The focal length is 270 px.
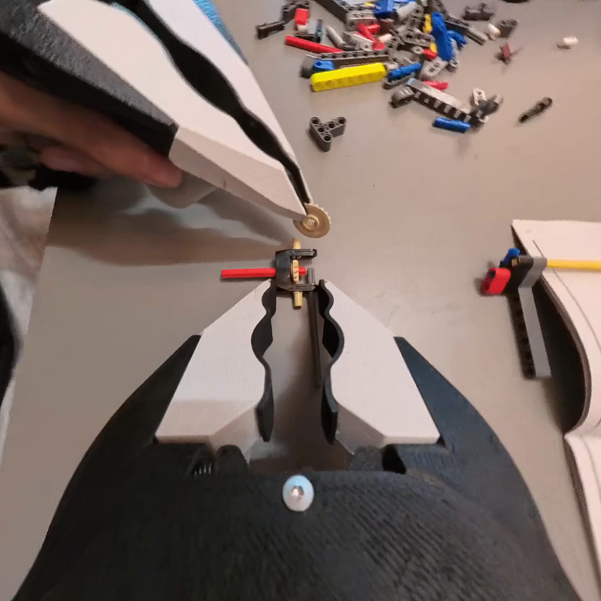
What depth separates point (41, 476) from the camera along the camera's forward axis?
12.3cm

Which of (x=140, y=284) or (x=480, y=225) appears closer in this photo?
(x=140, y=284)

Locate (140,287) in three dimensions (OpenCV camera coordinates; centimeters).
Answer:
(-9.2, -0.7, 15.3)

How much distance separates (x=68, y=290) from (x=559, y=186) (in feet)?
1.04

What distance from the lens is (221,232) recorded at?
165 millimetres

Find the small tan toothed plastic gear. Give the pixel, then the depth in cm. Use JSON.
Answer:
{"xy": [312, 223], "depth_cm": 13.9}

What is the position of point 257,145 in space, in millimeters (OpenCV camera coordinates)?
(-19, -70, 123)

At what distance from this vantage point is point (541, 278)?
0.502ft

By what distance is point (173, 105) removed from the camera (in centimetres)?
9.1

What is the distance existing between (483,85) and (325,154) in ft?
0.46

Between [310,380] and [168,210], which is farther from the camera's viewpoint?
[168,210]

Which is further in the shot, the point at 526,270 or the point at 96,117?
the point at 526,270

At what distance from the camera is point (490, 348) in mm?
150

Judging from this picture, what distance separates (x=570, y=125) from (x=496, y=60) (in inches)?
3.03

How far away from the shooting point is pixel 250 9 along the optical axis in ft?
0.74

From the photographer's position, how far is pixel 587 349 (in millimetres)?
129

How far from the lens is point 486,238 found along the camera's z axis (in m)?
0.17

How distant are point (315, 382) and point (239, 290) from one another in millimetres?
67
